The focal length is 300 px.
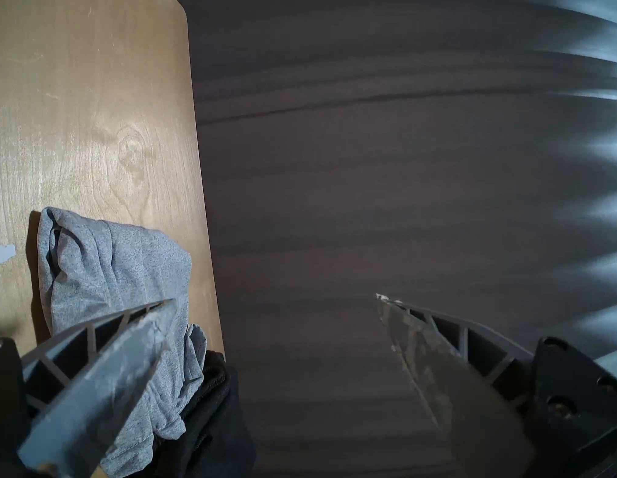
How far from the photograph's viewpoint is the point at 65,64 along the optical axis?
20.4cm

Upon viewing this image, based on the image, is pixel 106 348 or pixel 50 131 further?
pixel 50 131

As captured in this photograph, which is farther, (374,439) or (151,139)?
(374,439)

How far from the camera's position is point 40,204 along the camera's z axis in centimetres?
18.8

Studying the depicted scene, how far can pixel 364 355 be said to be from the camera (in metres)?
1.057

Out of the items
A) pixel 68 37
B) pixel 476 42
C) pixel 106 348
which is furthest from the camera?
pixel 476 42

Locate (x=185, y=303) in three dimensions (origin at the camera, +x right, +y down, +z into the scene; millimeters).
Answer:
(-162, 88, 383)

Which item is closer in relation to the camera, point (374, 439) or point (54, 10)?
point (54, 10)

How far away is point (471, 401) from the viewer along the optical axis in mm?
67

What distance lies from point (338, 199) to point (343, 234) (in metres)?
0.117

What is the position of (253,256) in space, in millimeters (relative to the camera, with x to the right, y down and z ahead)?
(-192, 62, 1038)

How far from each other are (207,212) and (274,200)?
0.247 metres

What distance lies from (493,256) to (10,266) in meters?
1.179

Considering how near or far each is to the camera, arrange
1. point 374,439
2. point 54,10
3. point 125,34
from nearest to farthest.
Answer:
point 54,10, point 125,34, point 374,439

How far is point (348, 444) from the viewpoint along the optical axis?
1.126 metres

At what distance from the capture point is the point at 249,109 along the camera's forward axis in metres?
0.951

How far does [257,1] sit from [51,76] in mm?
958

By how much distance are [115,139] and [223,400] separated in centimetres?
34.3

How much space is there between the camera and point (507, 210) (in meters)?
0.967

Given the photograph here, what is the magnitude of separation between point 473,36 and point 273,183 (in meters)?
0.828

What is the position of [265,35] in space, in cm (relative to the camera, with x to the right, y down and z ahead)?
(-13.6, -67.5, 90.2)

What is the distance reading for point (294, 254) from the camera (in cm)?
102.8

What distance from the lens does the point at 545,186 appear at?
94.4 centimetres
